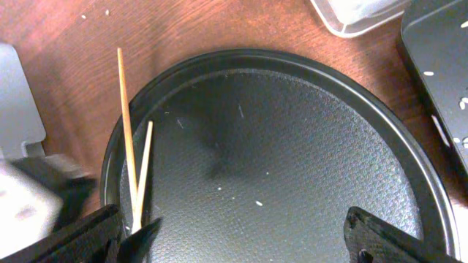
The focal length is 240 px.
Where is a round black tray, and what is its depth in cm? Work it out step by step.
Location: (283, 148)
Endpoints: (135, 155), (425, 155)
Apparent size = 425 - 135 = 290 px
Real size ~ 28.9 cm
Distance from the camera = focal length * real size / apparent size = 240 * 28.9 / 290 = 23.9 cm
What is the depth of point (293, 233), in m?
0.233
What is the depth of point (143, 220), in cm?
30.2
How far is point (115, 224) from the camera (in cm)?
9.1
